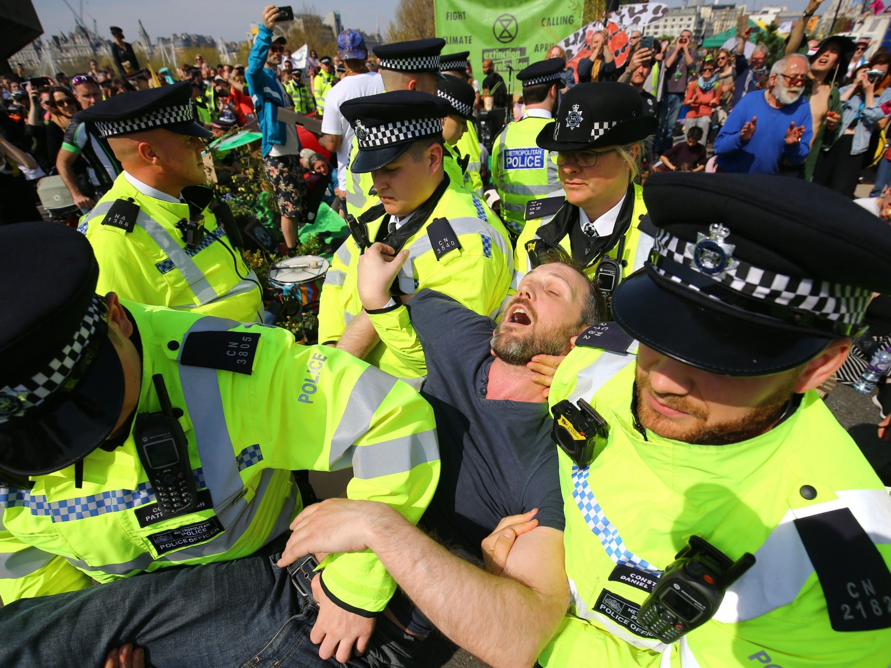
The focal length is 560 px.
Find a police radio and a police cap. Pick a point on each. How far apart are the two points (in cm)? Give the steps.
Police radio: at (166, 457), depth ≈ 71.8 cm
Police cap: at (148, 112), depth ≈ 120.6 cm
Offset in the image plane ≈ 69.2 cm
Depth offset = 120.6 − 71.8 = 48.8 cm
Distance = √(offset in the image plane² + depth offset²) = √(69.2² + 48.8²) = 84.7 cm
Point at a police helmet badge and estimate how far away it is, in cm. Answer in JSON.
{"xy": [715, 252], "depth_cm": 58.6}
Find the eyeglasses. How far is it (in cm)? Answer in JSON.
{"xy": [581, 158], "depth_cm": 120.3}
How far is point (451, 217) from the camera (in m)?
1.215
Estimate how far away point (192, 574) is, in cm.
85.8
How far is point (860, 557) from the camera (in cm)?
57.0
